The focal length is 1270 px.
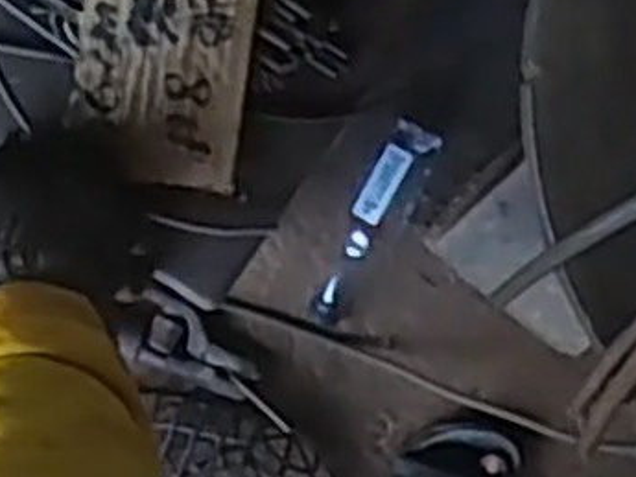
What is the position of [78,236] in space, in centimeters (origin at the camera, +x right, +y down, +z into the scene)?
(-11.5, -0.1, 60.1)

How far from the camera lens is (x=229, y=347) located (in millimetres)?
1157

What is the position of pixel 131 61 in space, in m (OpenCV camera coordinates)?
(-0.091, -0.086, 0.609)

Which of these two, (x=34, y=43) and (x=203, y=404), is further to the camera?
(x=203, y=404)

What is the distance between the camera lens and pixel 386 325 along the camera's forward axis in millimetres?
1153

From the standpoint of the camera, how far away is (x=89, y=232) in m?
0.604

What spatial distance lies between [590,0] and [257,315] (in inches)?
33.89

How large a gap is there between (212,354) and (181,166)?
546 millimetres

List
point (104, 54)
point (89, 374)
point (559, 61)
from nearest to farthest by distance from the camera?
point (559, 61)
point (89, 374)
point (104, 54)

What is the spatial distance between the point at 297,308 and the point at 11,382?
0.745 meters

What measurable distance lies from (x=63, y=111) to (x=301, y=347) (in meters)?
0.588

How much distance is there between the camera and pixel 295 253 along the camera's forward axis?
1153 millimetres

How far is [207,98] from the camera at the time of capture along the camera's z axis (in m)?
0.614

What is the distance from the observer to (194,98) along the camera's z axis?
2.012 feet

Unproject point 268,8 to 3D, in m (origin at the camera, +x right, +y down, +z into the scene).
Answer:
(-0.024, -0.112, 0.611)

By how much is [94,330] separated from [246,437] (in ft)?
2.171

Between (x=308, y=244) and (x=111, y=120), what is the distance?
0.554 m

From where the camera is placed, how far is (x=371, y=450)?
117.6cm

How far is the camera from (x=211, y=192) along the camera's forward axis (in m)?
0.623

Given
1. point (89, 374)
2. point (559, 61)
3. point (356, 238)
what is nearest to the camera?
point (559, 61)

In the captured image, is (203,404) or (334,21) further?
(203,404)

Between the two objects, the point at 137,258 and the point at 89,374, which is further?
the point at 137,258

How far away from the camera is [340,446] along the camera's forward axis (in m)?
1.184
